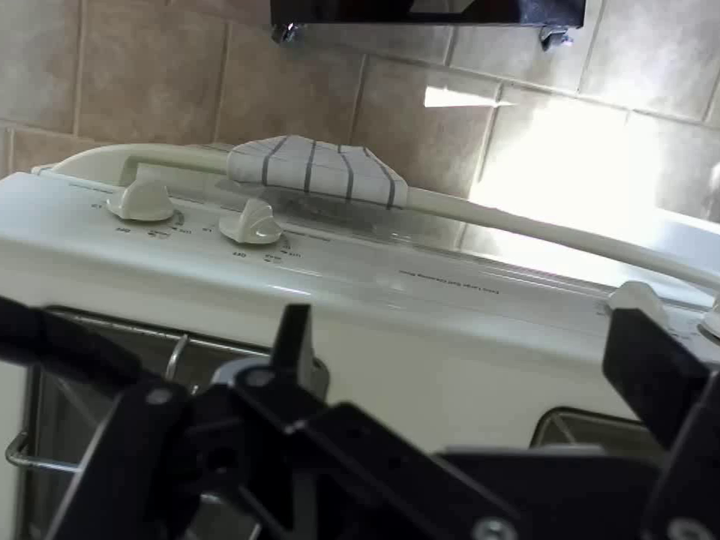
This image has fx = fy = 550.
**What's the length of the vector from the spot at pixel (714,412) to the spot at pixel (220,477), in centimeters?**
9.5

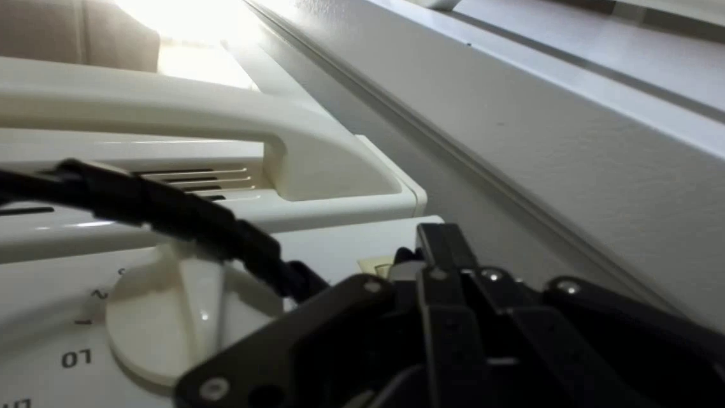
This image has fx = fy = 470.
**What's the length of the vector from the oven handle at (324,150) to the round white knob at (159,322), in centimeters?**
10.6

